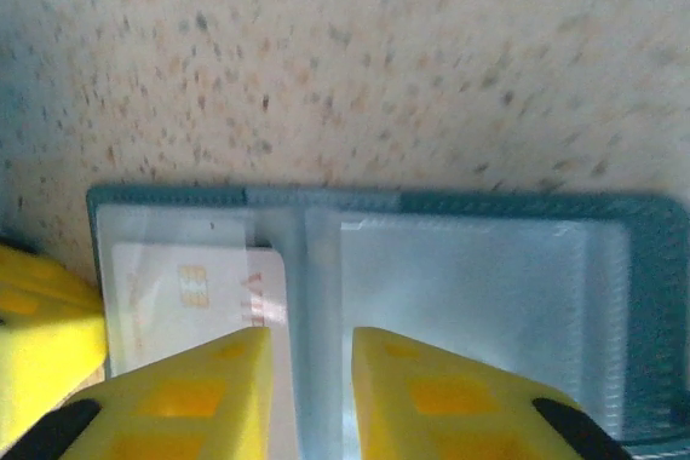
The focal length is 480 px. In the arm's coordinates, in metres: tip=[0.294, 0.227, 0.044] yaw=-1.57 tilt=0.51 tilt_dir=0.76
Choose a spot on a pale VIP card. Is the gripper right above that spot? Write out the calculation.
Pale VIP card: at (183, 295)
Spot straight below the gripper: (350, 302)
Gap right in the image ~ -0.045 m
Gap up in the image ~ -0.001 m
Image right, in the arm's axes = (cos(yaw), sin(yaw)) = (cos(-1.57), sin(-1.57)) = (0.001, -1.000)
Image up, in the arm's axes = (-sin(yaw), cos(yaw)) = (1.000, 0.001)
Move = gap right * image right + gap up * image up = -0.045 * (0.001, -1.000) + (-0.001) * (1.000, 0.001) = (-0.001, 0.045) m
New position = tip + move = (0.294, 0.227) + (-0.001, 0.045) = (0.293, 0.272) m
Distance to move = sqrt((-0.001)**2 + 0.045**2) = 0.045 m
Lined up (within 0.02 m)? 0.045 >= 0.02, so no
